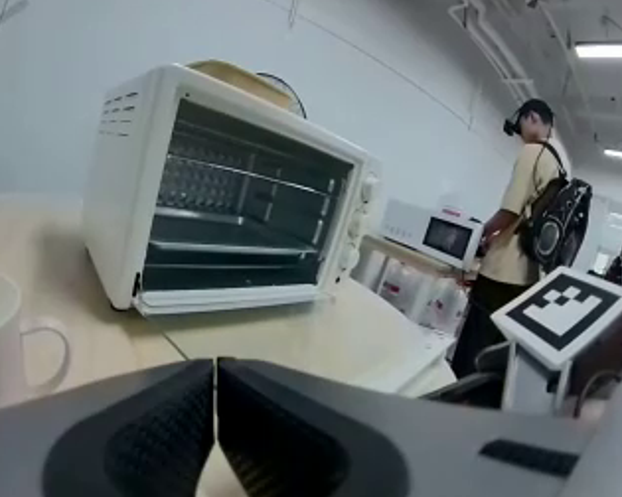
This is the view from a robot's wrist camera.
line length the spot at (316, 129) to the microwave at pixel (447, 237) - 1.4 meters.
deeper object, the microwave at pixel (447, 237) vs the spot at (38, 229) - The microwave at pixel (447, 237).
the spot at (316, 129) distance from lens - 0.4 meters.
depth to the spot at (305, 22) - 1.8 meters.
camera depth of the spot at (184, 310) - 0.3 meters.
greater camera distance (the spot at (350, 91), the spot at (20, 156)) - The spot at (350, 91).
camera depth of the spot at (388, 249) - 1.7 meters.
